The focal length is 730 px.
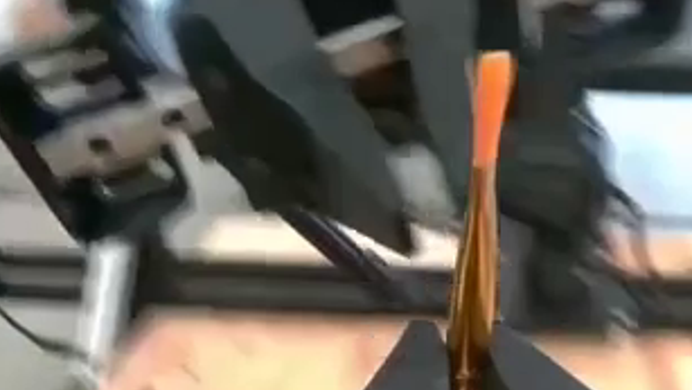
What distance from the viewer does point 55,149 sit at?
0.629 feet

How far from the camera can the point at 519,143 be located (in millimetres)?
561

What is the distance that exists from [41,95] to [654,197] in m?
2.88

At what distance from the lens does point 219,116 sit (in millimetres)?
177

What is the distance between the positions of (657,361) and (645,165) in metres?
2.72

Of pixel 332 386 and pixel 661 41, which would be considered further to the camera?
pixel 332 386

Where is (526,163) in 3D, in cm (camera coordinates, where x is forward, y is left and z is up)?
(55.6, -13.9, 2.4)

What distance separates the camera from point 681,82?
3.048ft

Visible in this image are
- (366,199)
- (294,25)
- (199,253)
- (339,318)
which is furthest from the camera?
(199,253)

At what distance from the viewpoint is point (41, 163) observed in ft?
0.65

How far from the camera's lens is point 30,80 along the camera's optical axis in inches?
7.59

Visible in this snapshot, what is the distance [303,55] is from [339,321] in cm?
49.8

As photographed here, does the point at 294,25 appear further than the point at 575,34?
No

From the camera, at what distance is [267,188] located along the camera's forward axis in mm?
175

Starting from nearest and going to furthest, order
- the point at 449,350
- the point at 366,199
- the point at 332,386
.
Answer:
the point at 449,350 → the point at 366,199 → the point at 332,386

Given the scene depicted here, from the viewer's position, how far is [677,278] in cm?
64.1

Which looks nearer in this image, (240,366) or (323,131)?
(323,131)

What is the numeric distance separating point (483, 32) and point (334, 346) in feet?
1.54

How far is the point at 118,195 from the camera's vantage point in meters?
0.21

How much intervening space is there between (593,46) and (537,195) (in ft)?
1.20

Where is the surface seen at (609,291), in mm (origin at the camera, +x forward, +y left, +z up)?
(609, -228, -83)

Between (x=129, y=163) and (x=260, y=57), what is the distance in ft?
0.19

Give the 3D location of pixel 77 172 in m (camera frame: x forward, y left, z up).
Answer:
(0.197, 0.069, 0.005)
